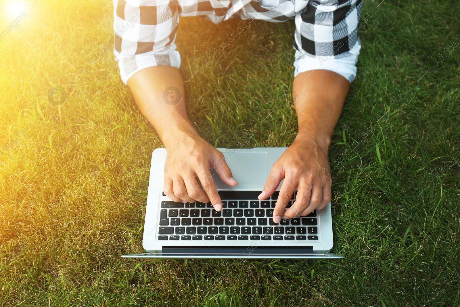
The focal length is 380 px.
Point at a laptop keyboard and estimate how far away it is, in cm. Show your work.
Location: (233, 220)
Edge pixels: (159, 218), (317, 221)
Size in pixels = sqrt((317 - 159)^2 + (221 - 218)^2) = 158 px
Actual size ≈ 27.2 cm
Depth = focal length * actual size / size in pixels = 380 * 27.2 / 158 = 65.4 cm
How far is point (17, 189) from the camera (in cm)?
76.2
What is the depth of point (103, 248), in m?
0.72
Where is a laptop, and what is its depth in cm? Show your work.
Location: (234, 217)
Edge pixels: (146, 211), (331, 224)
Size in pixels = sqrt((331 - 146)^2 + (224 - 211)^2) = 185 px
Actual size ≈ 32.2 cm
Depth = focal length * actual size / size in pixels = 380 * 32.2 / 185 = 66.1 cm
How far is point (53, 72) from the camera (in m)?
0.85
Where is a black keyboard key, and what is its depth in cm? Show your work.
Location: (239, 194)
Edge pixels: (219, 194), (260, 193)
Size in pixels = sqrt((260 - 219)^2 + (194 - 193)^2) = 41 px
Actual size ≈ 7.2 cm
Depth = focal length * actual size / size in pixels = 380 * 7.2 / 41 = 66.7 cm
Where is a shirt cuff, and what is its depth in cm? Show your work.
Location: (328, 64)
Edge pixels: (293, 63), (355, 64)
Size in pixels = sqrt((355 - 293)^2 + (64 - 63)^2) = 62 px
Actual size ≈ 12.4 cm
Depth = focal length * actual size / size in pixels = 380 * 12.4 / 62 = 76.0 cm
